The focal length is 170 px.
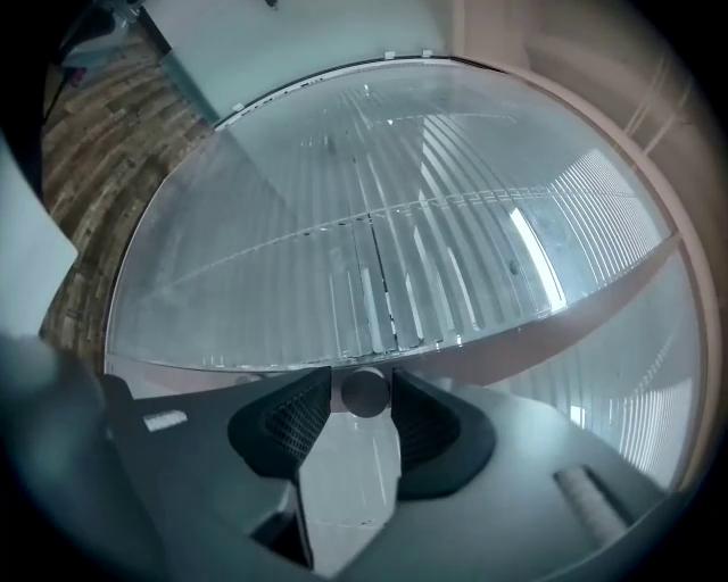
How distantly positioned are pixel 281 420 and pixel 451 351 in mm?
116

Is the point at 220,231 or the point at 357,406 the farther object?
the point at 220,231

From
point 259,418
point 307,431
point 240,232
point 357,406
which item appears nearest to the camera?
point 259,418

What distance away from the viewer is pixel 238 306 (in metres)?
0.181

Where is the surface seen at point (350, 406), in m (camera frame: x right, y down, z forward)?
(-0.007, 0.077, 0.098)

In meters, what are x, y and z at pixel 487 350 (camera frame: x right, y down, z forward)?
(0.095, 0.048, 0.109)

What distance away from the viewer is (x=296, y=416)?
62 mm

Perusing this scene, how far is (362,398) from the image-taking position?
99 mm

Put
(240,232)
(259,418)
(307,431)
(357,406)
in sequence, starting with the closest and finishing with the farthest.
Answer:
(259,418)
(307,431)
(357,406)
(240,232)

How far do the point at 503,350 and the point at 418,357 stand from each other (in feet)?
0.224

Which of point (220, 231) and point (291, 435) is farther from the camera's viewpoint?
point (220, 231)

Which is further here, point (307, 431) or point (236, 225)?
point (236, 225)

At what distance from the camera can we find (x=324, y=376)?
0.089 metres

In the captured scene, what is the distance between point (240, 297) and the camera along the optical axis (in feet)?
0.606

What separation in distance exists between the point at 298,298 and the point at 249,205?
0.709ft

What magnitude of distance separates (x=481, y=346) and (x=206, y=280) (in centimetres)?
34.3

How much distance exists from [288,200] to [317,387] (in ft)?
0.837

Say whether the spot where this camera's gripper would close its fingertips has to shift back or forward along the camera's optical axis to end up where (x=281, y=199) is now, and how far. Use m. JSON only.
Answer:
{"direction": "forward", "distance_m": 0.132}

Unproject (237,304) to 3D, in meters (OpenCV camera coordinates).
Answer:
(-0.150, 0.021, 0.183)

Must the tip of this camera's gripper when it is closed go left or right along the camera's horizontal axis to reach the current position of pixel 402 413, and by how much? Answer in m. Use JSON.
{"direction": "right", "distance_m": 0.029}

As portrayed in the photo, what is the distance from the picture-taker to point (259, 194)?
25.7 cm

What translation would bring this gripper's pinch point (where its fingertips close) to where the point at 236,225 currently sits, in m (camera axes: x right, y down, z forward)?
(-0.198, -0.154, 0.131)

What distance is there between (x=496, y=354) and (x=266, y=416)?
0.485 ft

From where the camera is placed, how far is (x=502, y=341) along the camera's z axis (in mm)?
108

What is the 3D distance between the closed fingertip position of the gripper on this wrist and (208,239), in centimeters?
32.9

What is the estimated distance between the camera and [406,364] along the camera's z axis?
0.119m

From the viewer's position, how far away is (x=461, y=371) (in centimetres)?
10.9
